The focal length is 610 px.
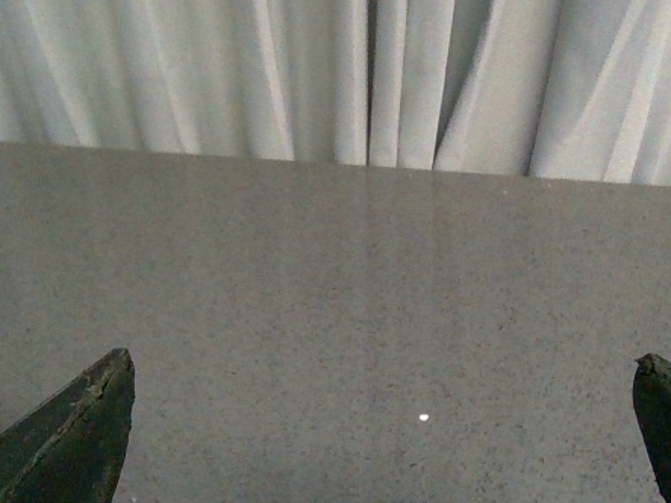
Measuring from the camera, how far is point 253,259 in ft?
1.77

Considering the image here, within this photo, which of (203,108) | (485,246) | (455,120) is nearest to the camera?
(485,246)

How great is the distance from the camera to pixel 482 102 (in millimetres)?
616

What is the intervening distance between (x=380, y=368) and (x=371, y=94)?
34.0 cm

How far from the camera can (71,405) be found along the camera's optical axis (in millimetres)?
82

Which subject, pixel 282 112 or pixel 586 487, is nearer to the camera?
pixel 586 487

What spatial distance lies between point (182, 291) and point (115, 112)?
0.34 m

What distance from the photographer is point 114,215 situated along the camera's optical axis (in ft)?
2.00

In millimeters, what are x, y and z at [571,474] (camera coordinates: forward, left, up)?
(351, -137, -129)

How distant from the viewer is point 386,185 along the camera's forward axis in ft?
2.12

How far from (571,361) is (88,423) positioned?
1.319 feet

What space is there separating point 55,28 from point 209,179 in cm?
25.1

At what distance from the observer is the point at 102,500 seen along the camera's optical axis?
0.290 feet

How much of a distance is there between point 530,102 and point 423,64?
123 millimetres

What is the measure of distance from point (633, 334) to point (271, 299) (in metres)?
0.28

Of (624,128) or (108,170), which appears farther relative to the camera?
(108,170)

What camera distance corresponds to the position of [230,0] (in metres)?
0.62

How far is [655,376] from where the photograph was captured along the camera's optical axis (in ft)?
0.31

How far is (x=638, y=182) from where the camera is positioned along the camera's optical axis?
0.64 meters

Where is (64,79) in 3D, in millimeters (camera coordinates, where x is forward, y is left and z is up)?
(710, 324, 205)

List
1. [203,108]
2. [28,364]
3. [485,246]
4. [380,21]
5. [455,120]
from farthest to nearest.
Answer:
[203,108] > [455,120] > [380,21] > [485,246] > [28,364]

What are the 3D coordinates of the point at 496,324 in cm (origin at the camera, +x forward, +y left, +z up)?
(46.1, -12.2, -5.6)

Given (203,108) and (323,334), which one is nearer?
(323,334)
